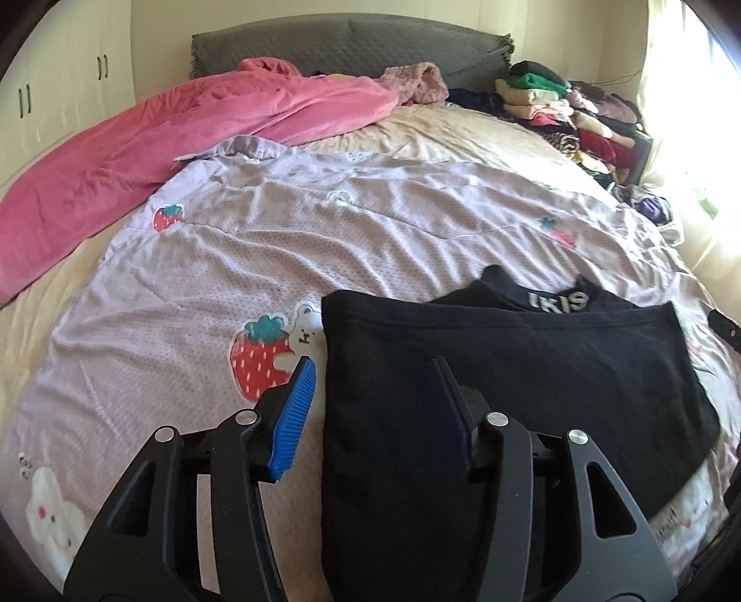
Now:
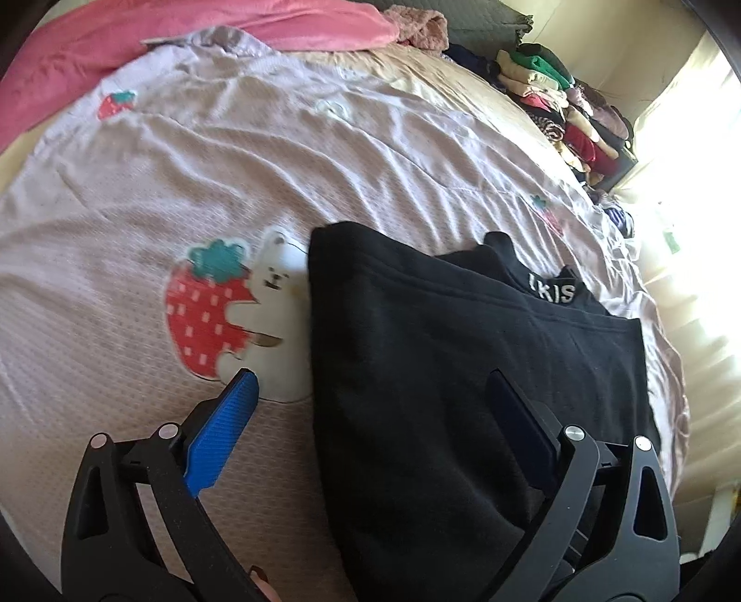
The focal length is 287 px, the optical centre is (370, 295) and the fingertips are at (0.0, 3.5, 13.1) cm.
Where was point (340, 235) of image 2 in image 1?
[335, 301]
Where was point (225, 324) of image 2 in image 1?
[273, 369]
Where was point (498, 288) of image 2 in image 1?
[486, 313]
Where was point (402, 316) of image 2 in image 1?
[391, 352]
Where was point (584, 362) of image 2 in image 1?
[599, 359]
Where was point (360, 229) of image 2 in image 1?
[349, 294]
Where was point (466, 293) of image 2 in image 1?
[453, 325]
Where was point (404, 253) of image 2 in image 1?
[389, 305]
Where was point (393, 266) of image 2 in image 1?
[383, 315]
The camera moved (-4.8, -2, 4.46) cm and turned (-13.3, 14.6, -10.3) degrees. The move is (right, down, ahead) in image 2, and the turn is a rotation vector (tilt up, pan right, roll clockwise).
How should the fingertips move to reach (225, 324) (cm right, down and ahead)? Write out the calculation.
Match in image 1: (273, 369)
Lens distortion: small
Without the rotation = (273, 369) rotated by (13.3, -14.6, 10.3) degrees = (179, 279)
Shift in x = 179 - 225 = -46 px
Pixels from centre = 179 - 370 = -191 px
Depth = (focal length · move right - pixels from centre · move ahead) / shift = (287 · (-4.8) - (-191) · 4.46) / (-46) = (-1377.6 - (-851.86)) / (-46) = -525.74 / (-46) = 11.4 cm
Right of the camera ≈ -6.3 cm
Down from the camera ≈ 1.3 cm
From the fingertips = (right, down, depth) - fingertips = (-6.3, 1.3, 11.4) - (0.0, 3.5, 13.1) = (-6.3, -2.2, -1.7) cm
Between the fingers? no
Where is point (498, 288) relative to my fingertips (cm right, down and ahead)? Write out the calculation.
Match in image 1: (486, 313)
Lens distortion: small
Without the rotation = (486, 313) rotated by (13.3, -14.6, 10.3) degrees = (409, 260)
Shift in x = 409 - 498 = -89 px
Pixels from centre = 409 - 370 = 39 px
Depth = (focal length · move right - pixels from centre · move ahead) / shift = (287 · (-4.8) - 39 · 4.46) / (-89) = (-1377.6 - 173.94) / (-89) = -1551.54 / (-89) = 17.4 cm
Right of the camera ≈ 8.4 cm
Down from the camera ≈ -0.5 cm
From the fingertips = (right, down, depth) - fingertips = (8.4, -0.5, 17.4) - (0.0, 3.5, 13.1) = (8.4, -4.0, 4.3) cm
Between the fingers? no
